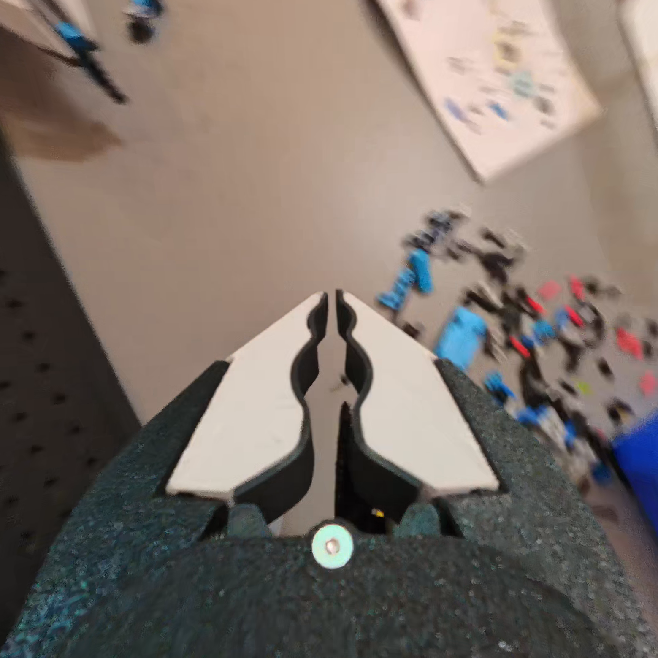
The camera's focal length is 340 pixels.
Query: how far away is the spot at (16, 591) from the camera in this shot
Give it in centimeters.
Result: 20.0 cm.
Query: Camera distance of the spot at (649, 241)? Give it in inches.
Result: 11.0 in.
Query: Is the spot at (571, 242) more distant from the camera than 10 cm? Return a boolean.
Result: True
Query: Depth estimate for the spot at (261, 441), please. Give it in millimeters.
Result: 73 mm.
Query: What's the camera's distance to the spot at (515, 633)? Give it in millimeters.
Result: 42 mm.
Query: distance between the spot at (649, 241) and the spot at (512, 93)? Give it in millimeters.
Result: 169 mm.
